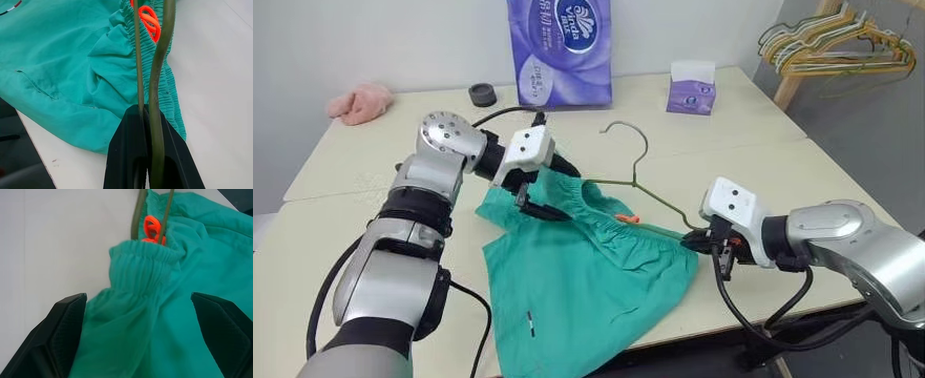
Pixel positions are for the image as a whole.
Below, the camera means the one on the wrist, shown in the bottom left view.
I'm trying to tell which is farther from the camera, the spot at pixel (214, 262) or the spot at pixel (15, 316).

spot at pixel (15, 316)

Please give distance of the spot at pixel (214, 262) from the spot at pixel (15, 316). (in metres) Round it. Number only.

0.30

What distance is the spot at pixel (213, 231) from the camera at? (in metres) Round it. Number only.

0.19

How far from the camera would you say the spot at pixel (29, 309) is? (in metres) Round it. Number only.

0.25

